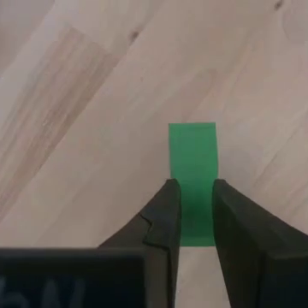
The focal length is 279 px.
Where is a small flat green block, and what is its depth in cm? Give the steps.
Pixel: (192, 150)
Edges: (192, 123), (195, 247)
Size in pixels = sqrt((195 - 192)^2 + (247 - 123)^2) = 124 px
Actual size ≈ 4.9 cm
Depth = focal length * actual size / size in pixels = 279 * 4.9 / 124 = 11.0 cm
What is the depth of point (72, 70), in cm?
14.5
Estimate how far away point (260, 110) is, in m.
0.141
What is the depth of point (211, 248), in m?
0.140
